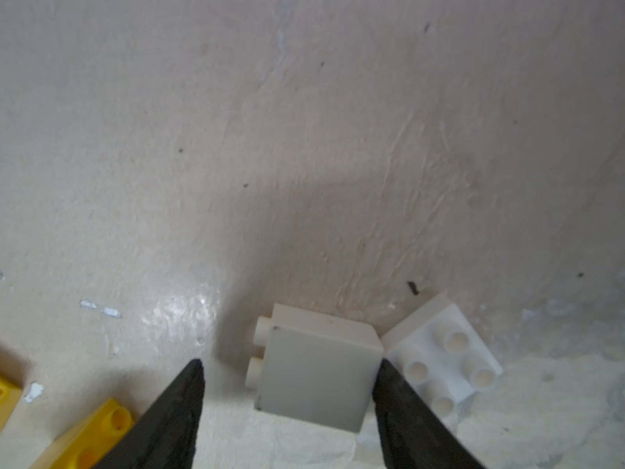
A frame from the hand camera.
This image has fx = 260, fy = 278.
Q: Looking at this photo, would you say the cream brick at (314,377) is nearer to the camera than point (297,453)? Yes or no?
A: yes
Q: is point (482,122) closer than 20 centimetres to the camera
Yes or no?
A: yes
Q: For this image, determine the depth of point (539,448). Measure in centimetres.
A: 11.8
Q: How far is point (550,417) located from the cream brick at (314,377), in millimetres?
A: 101
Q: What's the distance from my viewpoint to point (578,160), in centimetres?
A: 9.7
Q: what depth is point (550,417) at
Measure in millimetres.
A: 115
